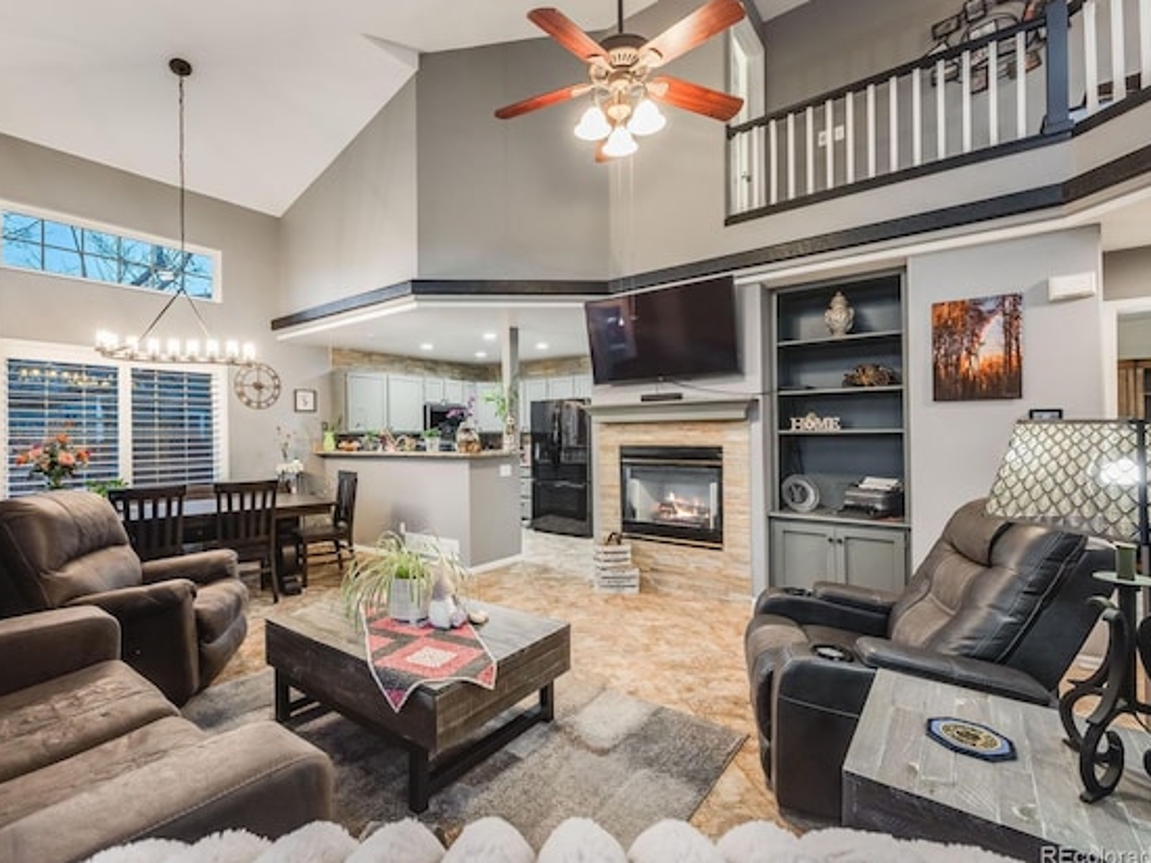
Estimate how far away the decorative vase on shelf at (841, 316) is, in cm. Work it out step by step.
Endpoints: (839, 291), (839, 337)
Physical span ≈ 33.2 cm
Span in the image = 337 - 291 = 46 px
Focal length ≈ 550 px
Depth = focal length * physical span / span in the image = 550 * 33.2 / 46 = 397.0 cm
